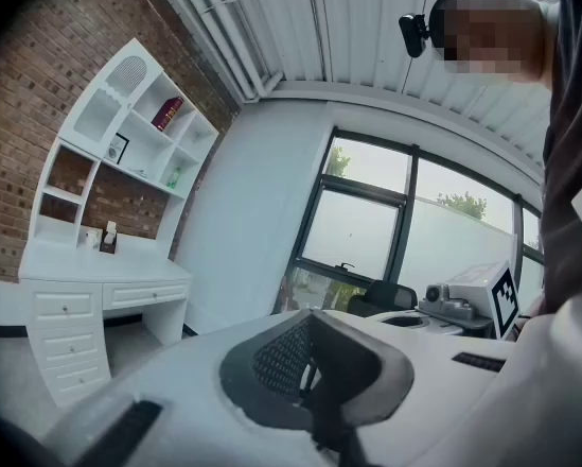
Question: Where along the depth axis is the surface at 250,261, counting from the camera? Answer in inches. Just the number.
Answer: 52

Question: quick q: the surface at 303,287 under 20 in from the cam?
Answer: No

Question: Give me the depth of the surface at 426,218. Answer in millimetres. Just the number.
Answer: 1234

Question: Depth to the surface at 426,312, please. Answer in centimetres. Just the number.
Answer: 13

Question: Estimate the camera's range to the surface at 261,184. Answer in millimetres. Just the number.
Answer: 1410

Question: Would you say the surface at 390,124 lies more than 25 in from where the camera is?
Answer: Yes

